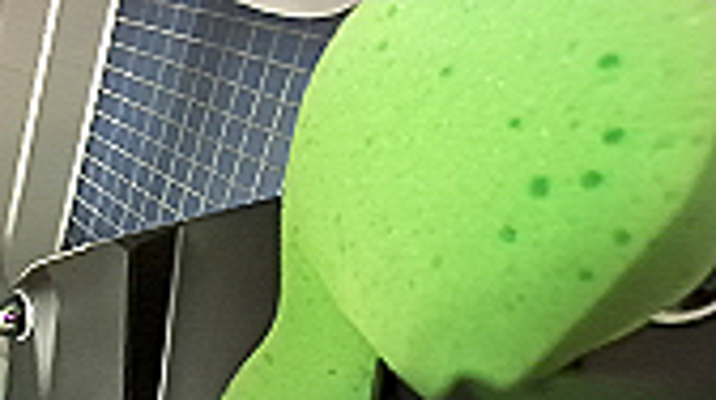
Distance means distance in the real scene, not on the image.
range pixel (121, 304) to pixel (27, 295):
0.153 meters
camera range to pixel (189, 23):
0.676 meters
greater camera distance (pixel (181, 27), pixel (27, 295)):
pixel (181, 27)
